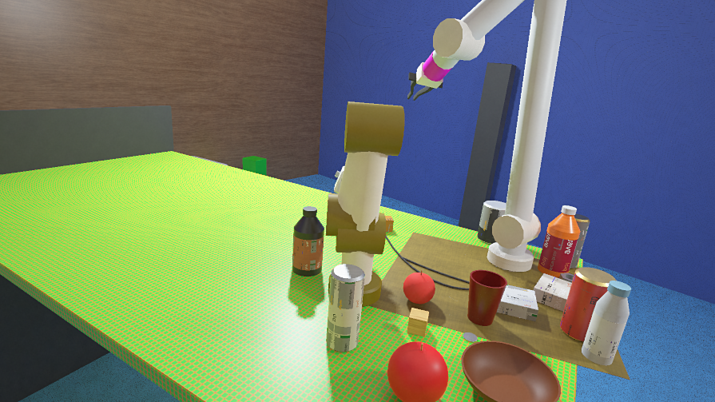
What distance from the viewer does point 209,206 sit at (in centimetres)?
118.9

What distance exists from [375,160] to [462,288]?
38.3 centimetres

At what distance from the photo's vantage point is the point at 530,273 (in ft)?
3.10

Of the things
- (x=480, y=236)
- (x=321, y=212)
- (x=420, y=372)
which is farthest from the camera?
(x=321, y=212)

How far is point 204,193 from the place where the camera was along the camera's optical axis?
1305mm

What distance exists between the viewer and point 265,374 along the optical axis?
0.57 meters

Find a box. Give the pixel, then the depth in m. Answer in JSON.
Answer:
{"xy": [552, 292], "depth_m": 0.807}

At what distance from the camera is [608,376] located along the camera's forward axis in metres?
1.93

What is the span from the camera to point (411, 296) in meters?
0.76

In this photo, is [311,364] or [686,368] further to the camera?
[686,368]

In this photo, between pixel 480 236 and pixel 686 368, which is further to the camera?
pixel 686 368

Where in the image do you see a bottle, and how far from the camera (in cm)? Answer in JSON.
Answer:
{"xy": [307, 244], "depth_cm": 81.7}

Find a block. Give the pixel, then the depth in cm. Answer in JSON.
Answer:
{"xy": [418, 322], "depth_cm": 67.5}

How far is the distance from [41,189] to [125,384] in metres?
0.91

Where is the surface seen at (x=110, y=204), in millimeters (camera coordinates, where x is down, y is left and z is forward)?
(12, 718, 1133)

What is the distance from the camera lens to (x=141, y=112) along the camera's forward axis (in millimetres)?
1667

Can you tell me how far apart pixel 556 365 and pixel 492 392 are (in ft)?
0.49

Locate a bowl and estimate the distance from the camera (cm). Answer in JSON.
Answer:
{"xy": [509, 373], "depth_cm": 60.5}

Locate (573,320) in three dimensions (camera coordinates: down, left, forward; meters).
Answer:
(0.214, -0.388, 0.700)

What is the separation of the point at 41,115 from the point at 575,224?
5.627ft

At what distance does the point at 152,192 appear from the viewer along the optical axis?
1.27m
